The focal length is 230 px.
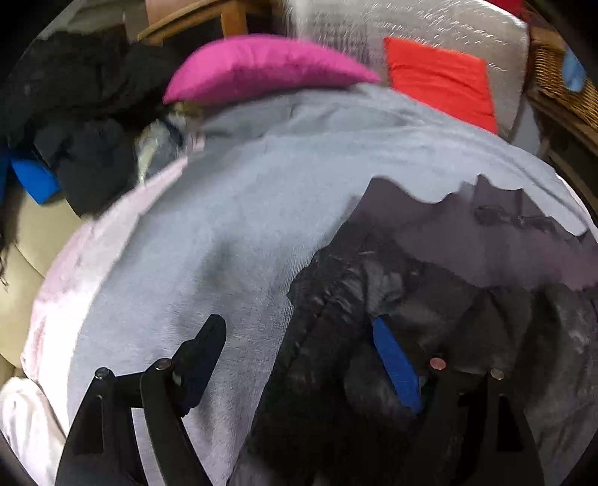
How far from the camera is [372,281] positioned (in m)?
0.131

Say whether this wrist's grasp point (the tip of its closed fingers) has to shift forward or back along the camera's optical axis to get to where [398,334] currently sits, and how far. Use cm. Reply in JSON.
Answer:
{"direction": "back", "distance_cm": 4.2}

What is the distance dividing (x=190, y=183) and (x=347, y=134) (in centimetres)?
28.0

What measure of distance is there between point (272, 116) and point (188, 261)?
34.7 centimetres

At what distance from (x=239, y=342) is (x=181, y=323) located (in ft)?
0.176

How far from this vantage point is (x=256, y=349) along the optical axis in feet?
0.491

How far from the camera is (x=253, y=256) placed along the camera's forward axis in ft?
0.667

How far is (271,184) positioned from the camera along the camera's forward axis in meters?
0.276

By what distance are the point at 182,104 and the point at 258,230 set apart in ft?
1.354

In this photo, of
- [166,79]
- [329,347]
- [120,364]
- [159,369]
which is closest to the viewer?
[159,369]

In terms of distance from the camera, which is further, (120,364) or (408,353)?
(120,364)

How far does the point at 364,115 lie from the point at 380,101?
7.7 cm

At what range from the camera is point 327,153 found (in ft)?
1.050

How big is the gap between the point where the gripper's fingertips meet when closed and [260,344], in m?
0.043

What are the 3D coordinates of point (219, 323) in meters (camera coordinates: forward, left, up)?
(0.102, 0.037, -0.032)

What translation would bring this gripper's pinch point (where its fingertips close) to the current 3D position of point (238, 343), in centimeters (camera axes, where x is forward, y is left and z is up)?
(2.2, 4.2, -2.8)

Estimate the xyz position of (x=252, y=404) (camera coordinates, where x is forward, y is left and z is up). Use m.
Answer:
(0.126, 0.030, -0.097)

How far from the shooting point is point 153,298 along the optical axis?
0.185 m

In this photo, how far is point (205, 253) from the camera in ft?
0.681

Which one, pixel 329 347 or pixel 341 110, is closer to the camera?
pixel 329 347

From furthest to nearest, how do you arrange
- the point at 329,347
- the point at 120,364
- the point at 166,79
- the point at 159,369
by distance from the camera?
1. the point at 166,79
2. the point at 120,364
3. the point at 329,347
4. the point at 159,369

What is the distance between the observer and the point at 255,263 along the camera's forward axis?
0.650 feet

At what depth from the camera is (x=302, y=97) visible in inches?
15.08

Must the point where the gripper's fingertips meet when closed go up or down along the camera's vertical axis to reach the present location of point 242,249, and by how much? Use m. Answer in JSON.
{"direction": "up", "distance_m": 0.041}

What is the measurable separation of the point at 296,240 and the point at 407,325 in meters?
0.127

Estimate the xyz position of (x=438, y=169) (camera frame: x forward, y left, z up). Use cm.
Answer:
(27.8, -21.0, 12.9)

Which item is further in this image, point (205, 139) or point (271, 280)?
point (205, 139)
